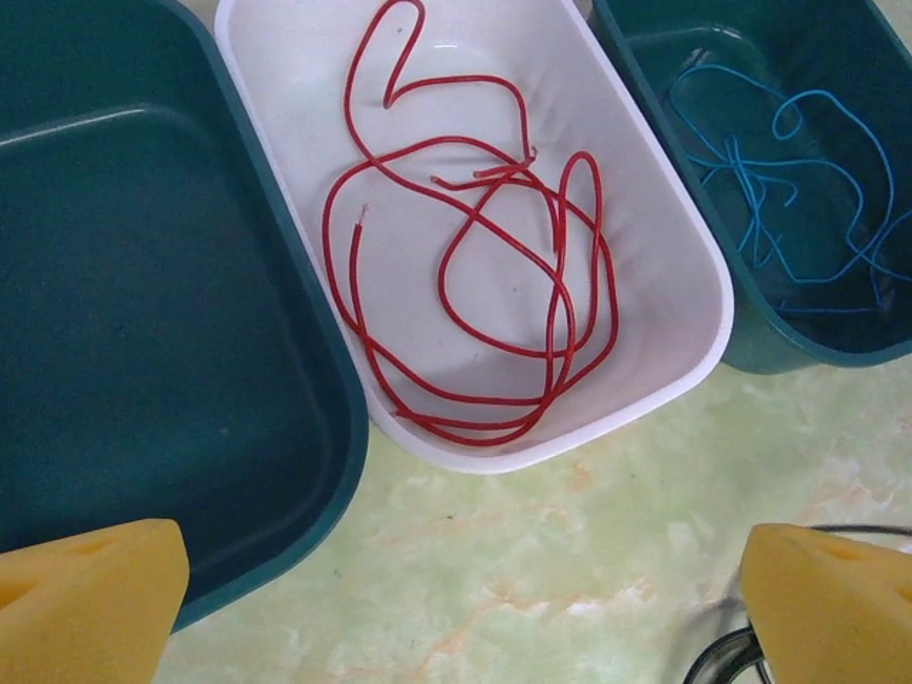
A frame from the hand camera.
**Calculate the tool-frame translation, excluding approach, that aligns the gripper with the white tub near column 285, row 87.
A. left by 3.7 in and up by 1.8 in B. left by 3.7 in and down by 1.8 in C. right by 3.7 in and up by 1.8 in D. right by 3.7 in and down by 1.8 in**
A.

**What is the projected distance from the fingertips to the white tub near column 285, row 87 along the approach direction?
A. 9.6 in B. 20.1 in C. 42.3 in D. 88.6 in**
A.

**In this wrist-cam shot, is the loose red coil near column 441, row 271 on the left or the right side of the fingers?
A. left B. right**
A.

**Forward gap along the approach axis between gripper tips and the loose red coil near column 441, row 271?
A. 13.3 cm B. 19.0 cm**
B.

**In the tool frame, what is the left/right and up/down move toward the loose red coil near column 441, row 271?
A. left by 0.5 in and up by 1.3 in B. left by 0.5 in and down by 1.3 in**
B.

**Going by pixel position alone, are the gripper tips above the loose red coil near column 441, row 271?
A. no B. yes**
A.

